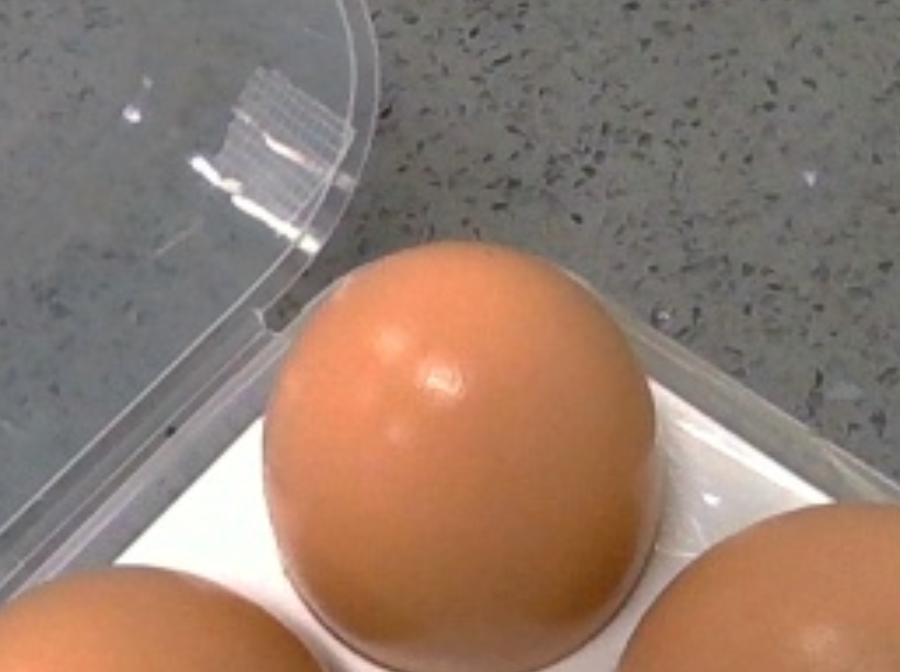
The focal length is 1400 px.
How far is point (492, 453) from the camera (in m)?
0.131
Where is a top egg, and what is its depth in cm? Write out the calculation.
Location: (460, 456)
Opposite edges: (264, 462), (656, 462)
Size in pixels = 656 - 264 = 392 px
Real size ≈ 3.9 cm
Distance from the camera = focal length · real size / size in pixels = 1400 · 3.9 / 392 = 13.9 cm
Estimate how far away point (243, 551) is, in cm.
15.3
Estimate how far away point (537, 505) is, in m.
0.132
